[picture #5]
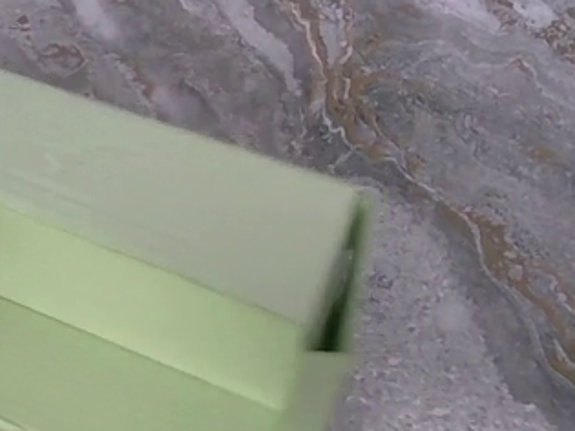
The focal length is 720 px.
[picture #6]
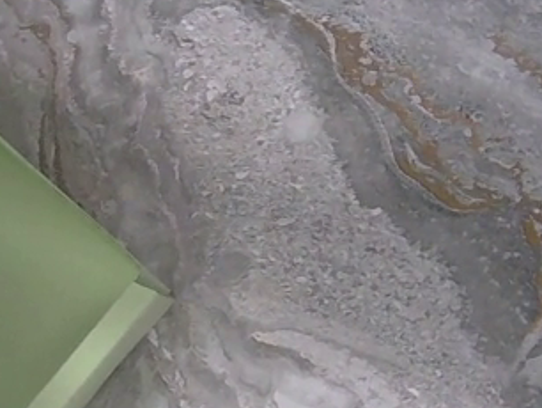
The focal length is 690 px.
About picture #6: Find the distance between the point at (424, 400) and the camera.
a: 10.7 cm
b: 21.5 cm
b
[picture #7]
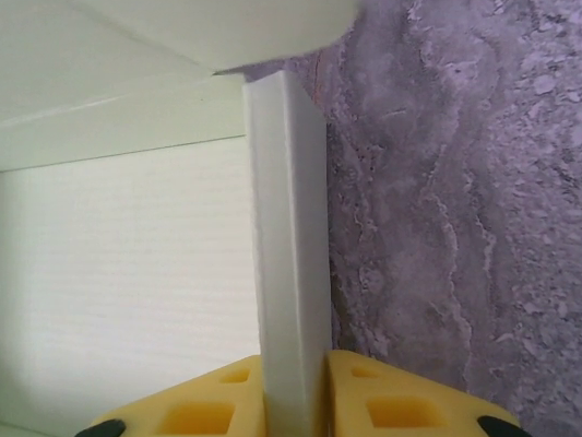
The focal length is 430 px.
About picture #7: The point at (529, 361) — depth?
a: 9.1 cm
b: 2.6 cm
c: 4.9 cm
a
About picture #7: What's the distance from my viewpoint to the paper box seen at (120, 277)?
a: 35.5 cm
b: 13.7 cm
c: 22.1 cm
b
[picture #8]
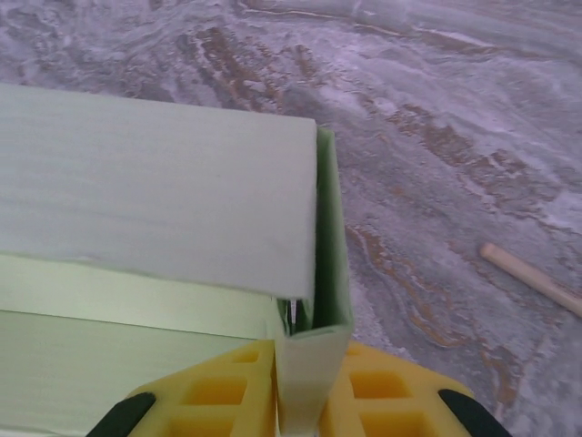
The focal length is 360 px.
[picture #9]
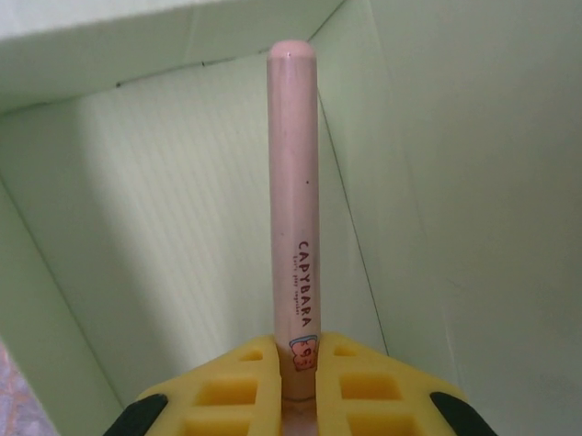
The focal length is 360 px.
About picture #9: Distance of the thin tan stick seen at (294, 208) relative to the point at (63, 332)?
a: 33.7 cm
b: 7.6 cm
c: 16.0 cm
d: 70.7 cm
b
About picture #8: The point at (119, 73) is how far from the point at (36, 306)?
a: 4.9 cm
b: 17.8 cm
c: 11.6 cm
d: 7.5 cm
b
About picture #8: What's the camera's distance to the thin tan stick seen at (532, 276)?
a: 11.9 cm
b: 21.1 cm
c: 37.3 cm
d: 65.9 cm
b
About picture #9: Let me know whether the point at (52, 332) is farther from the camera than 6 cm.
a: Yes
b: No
a
